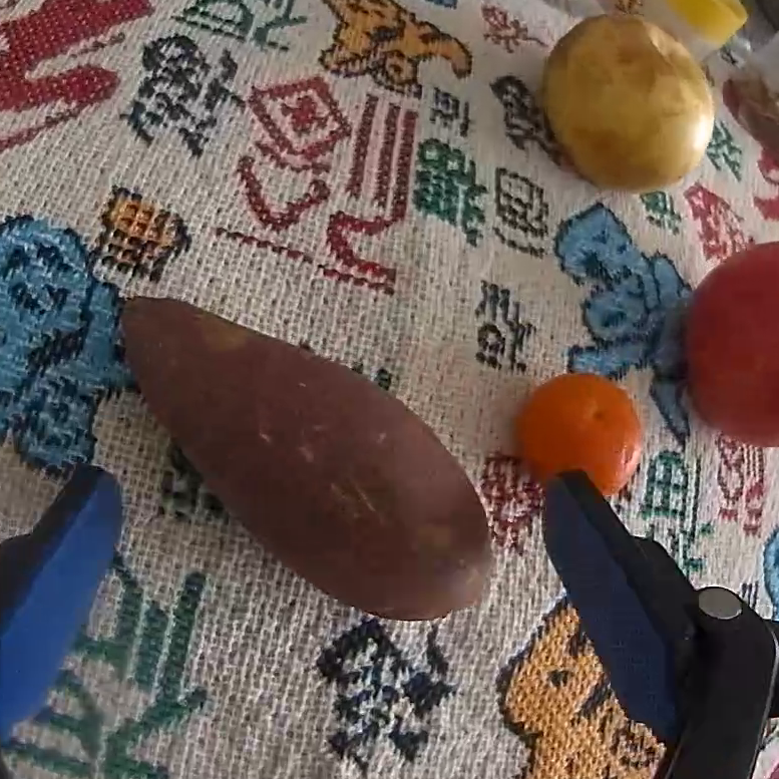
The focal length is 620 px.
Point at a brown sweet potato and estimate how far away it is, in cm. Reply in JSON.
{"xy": [324, 466], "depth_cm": 10.2}
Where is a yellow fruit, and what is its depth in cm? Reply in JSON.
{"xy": [630, 104], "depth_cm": 16.7}
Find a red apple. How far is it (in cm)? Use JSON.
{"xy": [775, 339], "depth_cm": 14.4}
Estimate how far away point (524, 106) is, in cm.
20.9
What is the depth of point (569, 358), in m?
0.171
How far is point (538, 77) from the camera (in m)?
0.219
